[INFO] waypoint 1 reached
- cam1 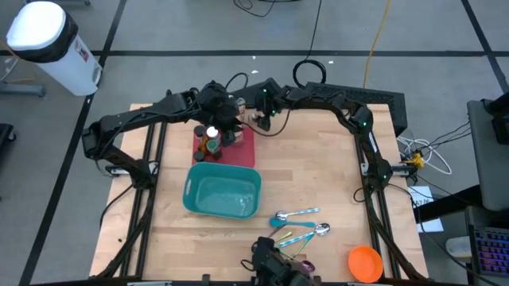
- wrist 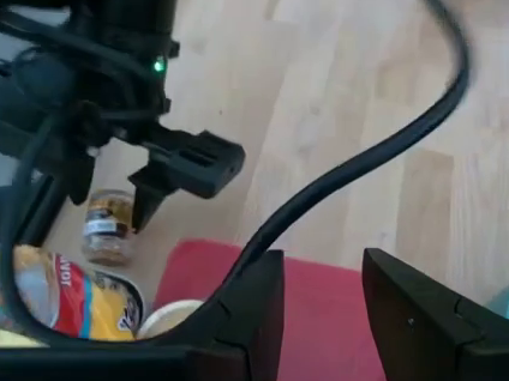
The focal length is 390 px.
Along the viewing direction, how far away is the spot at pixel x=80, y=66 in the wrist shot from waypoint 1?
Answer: 21.7 cm
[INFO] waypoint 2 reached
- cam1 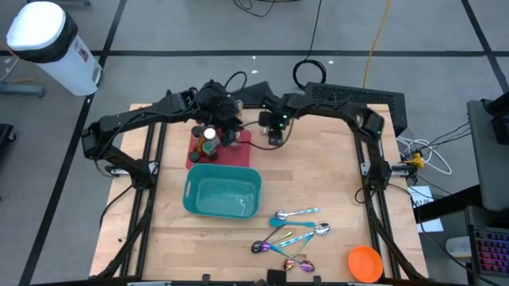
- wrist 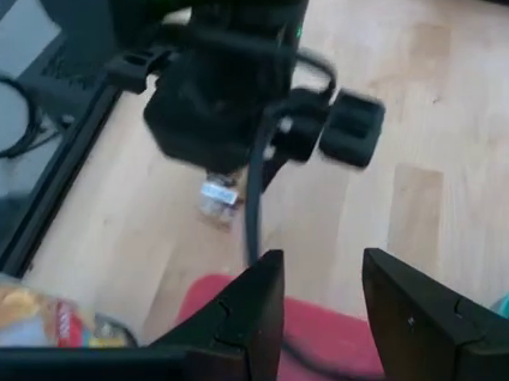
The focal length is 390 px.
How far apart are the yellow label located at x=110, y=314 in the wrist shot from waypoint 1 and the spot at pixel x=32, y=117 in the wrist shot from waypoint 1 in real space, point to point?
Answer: 11.4 cm
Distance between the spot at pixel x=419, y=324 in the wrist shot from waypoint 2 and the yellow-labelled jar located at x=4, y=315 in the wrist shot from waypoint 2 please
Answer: 18.4 cm
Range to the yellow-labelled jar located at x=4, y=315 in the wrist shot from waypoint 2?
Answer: 18.1 cm
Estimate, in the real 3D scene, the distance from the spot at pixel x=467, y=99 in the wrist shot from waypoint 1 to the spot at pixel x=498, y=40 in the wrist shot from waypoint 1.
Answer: 10.4 cm
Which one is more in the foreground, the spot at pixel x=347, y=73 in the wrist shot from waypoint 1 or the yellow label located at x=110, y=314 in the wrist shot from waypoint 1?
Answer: the yellow label located at x=110, y=314 in the wrist shot from waypoint 1
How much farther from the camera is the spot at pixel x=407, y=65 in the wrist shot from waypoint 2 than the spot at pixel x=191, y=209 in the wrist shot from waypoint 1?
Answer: 8.7 cm
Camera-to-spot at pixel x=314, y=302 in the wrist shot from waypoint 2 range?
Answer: 33.4 cm
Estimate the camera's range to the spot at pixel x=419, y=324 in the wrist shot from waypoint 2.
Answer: 6.8 cm
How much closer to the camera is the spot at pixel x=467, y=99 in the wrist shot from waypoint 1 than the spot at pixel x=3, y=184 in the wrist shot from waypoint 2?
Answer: 89.8 cm
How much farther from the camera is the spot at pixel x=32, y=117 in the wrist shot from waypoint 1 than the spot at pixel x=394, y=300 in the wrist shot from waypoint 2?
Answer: 13.8 cm
